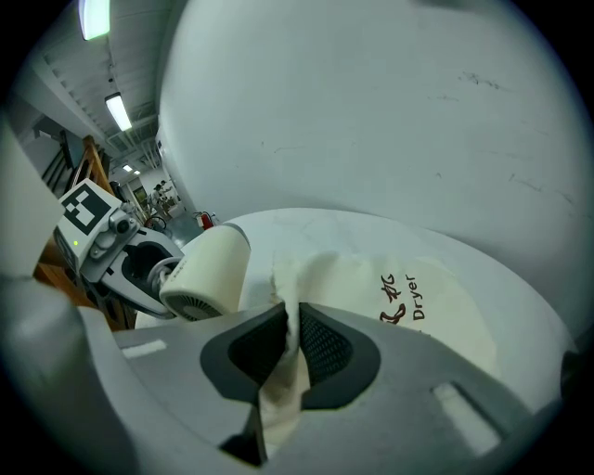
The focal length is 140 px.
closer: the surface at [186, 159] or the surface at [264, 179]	the surface at [264, 179]
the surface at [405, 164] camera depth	21.9 centimetres
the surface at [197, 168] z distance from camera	105.3 centimetres
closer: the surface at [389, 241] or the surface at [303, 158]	the surface at [389, 241]
